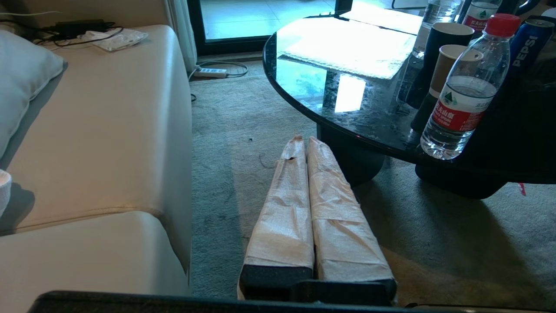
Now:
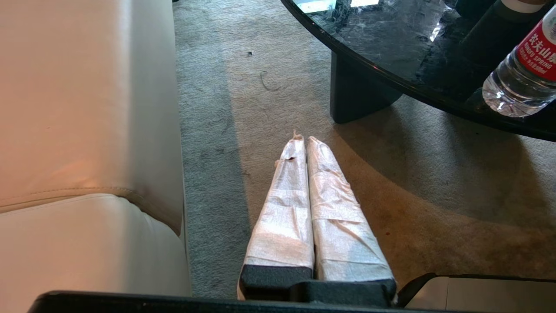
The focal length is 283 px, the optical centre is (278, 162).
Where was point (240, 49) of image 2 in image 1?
[242, 136]
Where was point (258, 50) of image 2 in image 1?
[258, 137]
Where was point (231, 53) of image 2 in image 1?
[235, 139]
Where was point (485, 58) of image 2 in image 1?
[422, 125]
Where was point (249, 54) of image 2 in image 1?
[250, 140]
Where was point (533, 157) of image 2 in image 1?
[500, 221]
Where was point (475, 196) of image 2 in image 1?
[456, 256]
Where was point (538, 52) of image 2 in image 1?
[441, 113]
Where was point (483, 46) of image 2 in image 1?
[420, 118]
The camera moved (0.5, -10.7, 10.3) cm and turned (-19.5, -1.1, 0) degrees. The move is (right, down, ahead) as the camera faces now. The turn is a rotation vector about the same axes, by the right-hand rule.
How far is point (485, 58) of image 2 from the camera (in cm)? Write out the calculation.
Match in image 1: (422, 125)
Lens distortion: small
Corrected for the turn = (422, 125) rotated by (19.5, 1.1, 0) degrees = (446, 17)
Parallax in y = 17 - 58 = -41 px
Pixels from centre = 17 - 162 = -145 px
Depth = (focal length * move down - pixels from centre * move ahead) / parallax = (283 * (-10.7) - (-145) * 10.3) / (-41) = (-3028.1 - (-1493.5)) / (-41) = -1534.6 / (-41) = 37.4 cm
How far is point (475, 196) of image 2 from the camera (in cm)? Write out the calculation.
Match in image 1: (456, 256)
Lens distortion: small
Corrected for the turn = (456, 256) rotated by (19.5, 1.1, 0) degrees = (454, 157)
Parallax in y = 157 - 196 = -39 px
Pixels from centre = 157 - 162 = -5 px
Depth = (focal length * move down - pixels from centre * move ahead) / parallax = (283 * (-10.7) - (-5) * 10.3) / (-39) = (-3028.1 - (-51.5)) / (-39) = -2976.6 / (-39) = 76.3 cm
